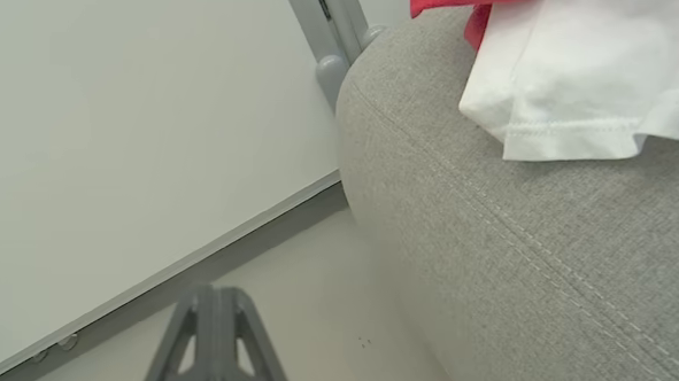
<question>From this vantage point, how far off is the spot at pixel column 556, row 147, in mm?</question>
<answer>It's roughly 284 mm from the lens.</answer>
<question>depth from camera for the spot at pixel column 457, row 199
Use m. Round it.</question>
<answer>It's roughly 0.33 m from the lens.</answer>
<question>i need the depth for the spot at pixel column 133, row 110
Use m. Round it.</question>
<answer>Somewhere near 0.71 m.</answer>
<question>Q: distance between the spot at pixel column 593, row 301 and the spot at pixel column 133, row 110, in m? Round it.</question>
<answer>0.60 m</answer>
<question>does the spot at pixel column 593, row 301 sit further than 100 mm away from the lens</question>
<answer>yes</answer>
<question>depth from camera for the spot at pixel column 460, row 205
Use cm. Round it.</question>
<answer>It's about 33 cm away.</answer>
